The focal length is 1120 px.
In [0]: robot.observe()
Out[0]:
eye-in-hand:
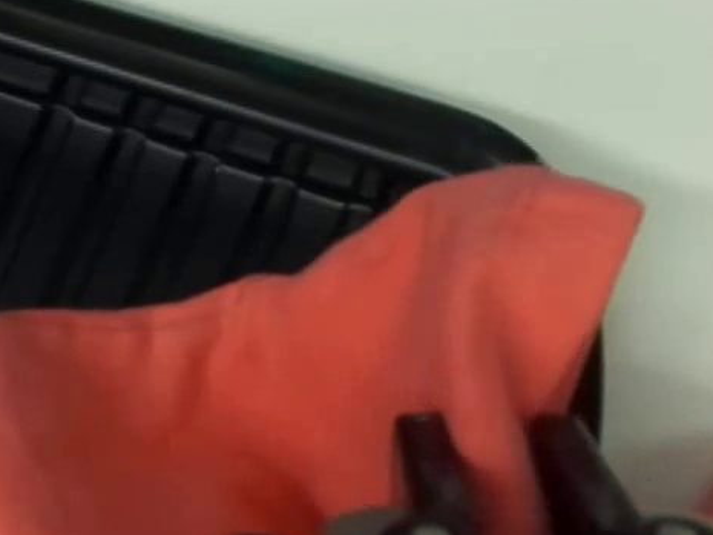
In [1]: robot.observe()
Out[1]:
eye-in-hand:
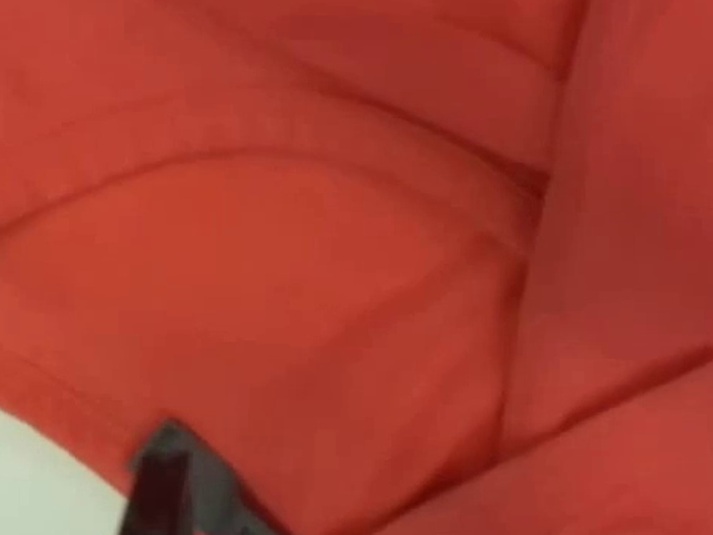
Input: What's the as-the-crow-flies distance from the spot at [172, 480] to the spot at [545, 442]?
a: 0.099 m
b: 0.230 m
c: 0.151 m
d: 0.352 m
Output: a: 0.099 m
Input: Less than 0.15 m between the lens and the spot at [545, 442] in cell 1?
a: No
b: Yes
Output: a: No
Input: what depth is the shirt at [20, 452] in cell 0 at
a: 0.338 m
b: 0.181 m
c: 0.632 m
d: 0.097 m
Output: b: 0.181 m
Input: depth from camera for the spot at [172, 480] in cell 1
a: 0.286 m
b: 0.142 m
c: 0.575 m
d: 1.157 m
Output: b: 0.142 m
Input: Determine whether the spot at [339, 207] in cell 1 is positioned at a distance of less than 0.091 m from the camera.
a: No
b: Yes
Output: a: No
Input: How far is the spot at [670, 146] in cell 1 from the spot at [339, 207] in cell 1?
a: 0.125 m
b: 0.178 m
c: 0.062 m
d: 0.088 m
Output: c: 0.062 m
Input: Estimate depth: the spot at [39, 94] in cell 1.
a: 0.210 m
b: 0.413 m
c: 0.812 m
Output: a: 0.210 m
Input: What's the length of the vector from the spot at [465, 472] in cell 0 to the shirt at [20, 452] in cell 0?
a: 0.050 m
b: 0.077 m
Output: b: 0.077 m
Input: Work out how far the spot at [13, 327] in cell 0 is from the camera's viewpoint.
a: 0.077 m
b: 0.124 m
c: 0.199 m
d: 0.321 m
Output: c: 0.199 m
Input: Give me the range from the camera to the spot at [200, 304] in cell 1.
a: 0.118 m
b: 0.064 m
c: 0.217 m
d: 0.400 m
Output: c: 0.217 m
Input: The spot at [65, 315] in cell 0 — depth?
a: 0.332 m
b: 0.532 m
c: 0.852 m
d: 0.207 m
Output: d: 0.207 m
